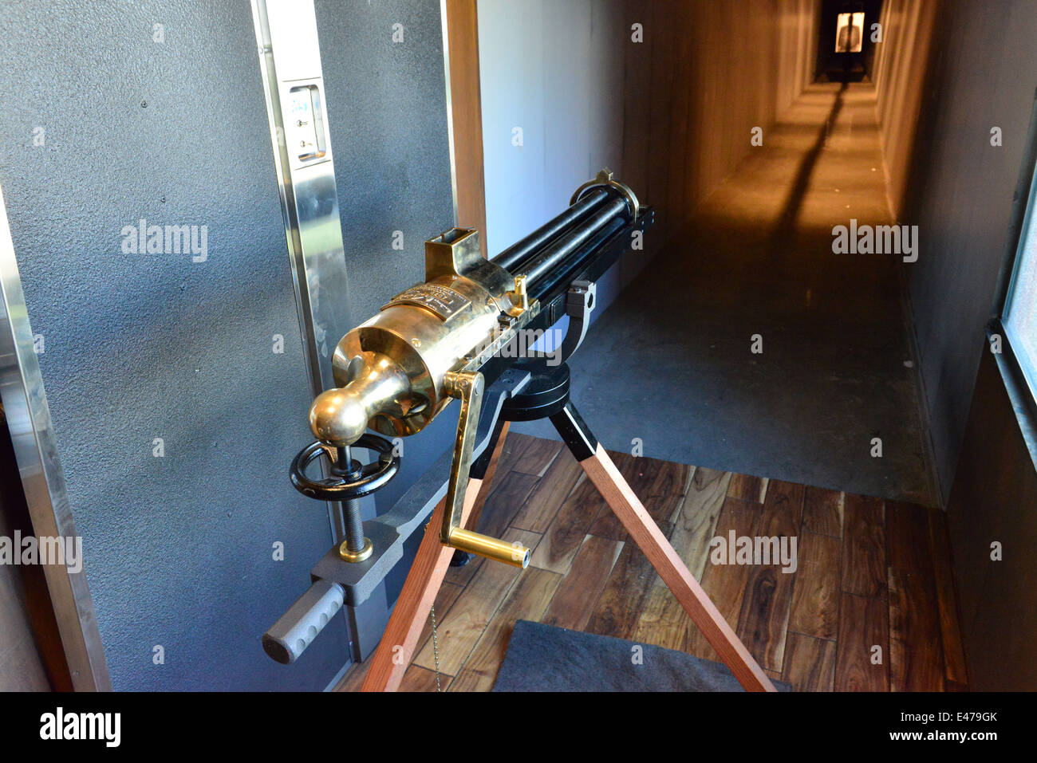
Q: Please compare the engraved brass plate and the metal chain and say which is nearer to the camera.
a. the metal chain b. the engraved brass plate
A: b. the engraved brass plate
